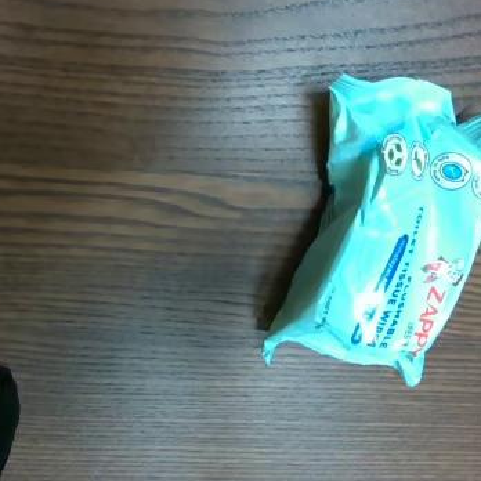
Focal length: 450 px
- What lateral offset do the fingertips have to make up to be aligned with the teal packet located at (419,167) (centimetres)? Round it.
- right by 6 cm
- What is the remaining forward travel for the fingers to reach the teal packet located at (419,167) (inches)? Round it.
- 3 in
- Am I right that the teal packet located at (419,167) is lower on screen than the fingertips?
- no
